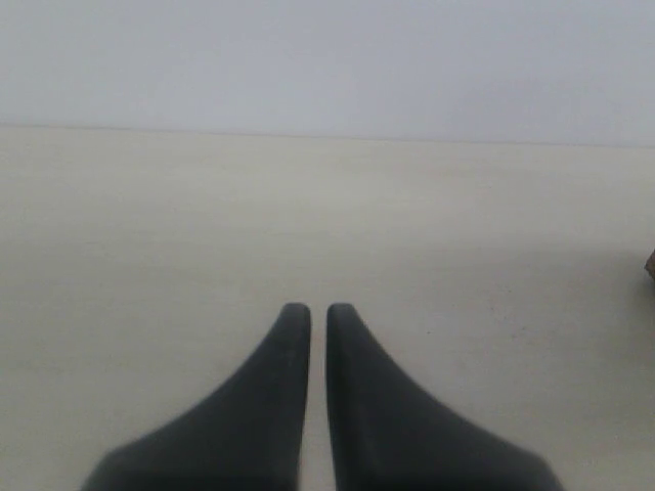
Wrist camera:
Q: Does the camera see the point at (158, 249) from a shorter distance than the point at (90, 420)?
A: no
Q: Is the point at (80, 131) more than 30 centimetres from where the picture was taken?
A: yes
Q: The point at (652, 142) closer than 46 centimetres to the lens?
A: no
Q: I want the one farther from the camera, the point at (461, 161) or the point at (629, 222).
A: the point at (461, 161)
Q: Checking: how far is the point at (578, 186) from my camera right now? Report lengths in centimeters.
A: 54.3 centimetres
Q: Between the point at (80, 131) and the point at (578, 186), what's the distance? Report lengths in centimeters.
A: 56.5 centimetres
